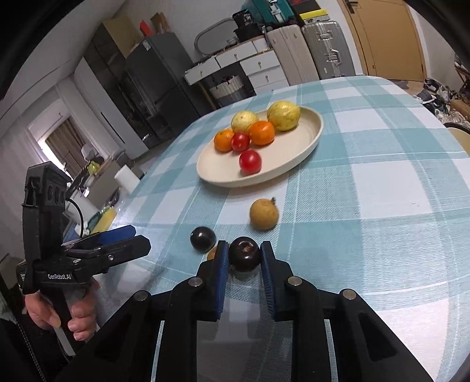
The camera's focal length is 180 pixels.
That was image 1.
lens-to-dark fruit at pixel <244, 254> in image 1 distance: 113 mm
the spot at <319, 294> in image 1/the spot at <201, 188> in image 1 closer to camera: The spot at <319, 294> in image 1
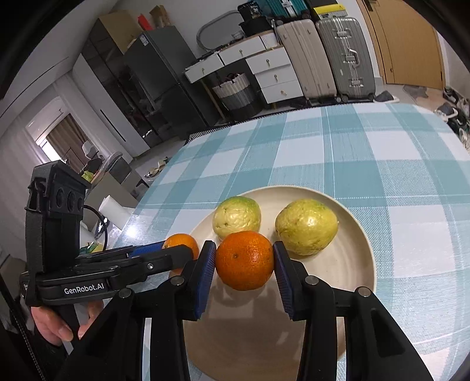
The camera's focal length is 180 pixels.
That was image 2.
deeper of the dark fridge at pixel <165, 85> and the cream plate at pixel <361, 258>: The dark fridge
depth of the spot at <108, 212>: 499 mm
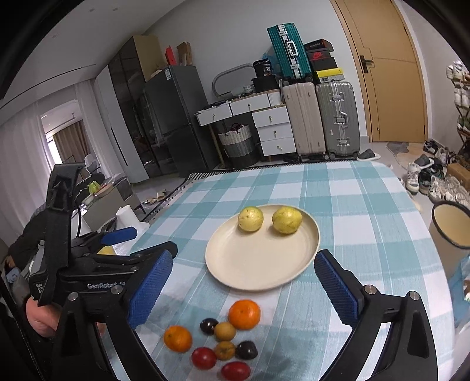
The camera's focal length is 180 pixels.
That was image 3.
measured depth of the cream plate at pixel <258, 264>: 279 mm
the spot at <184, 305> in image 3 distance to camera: 245 mm
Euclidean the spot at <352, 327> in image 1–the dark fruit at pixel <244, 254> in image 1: 80 mm
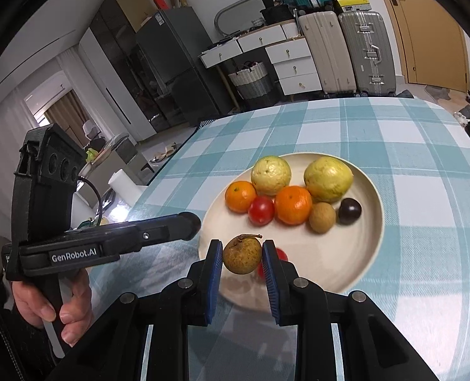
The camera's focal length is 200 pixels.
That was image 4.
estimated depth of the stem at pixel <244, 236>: 121 mm
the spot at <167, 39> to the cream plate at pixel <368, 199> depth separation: 1239 mm
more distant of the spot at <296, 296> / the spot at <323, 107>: The spot at <323, 107>
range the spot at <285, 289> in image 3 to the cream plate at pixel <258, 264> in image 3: 64 mm
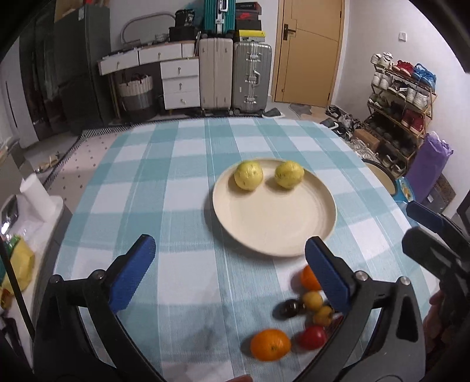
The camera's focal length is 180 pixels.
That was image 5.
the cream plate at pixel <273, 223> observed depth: 259 mm
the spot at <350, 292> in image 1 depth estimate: 65 mm
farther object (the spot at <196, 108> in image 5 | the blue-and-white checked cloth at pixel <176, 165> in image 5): The spot at <196, 108> in image 5
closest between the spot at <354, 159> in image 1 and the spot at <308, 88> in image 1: The spot at <354, 159> in image 1
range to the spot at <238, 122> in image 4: 484 mm
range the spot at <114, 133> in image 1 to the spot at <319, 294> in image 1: 3614 mm
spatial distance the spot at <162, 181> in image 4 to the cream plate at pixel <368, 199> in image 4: 410 mm
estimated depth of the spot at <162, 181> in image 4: 435 mm
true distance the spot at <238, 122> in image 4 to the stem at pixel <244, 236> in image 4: 417 mm
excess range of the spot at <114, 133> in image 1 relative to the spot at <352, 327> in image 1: 2415 mm
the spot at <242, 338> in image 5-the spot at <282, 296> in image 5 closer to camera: The spot at <242, 338> in image 5
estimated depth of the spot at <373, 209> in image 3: 293 mm
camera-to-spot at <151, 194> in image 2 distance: 400 mm
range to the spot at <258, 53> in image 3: 1527 mm
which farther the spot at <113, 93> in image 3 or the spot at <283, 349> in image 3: The spot at <113, 93> in image 3
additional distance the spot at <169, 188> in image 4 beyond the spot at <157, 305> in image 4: 333 mm
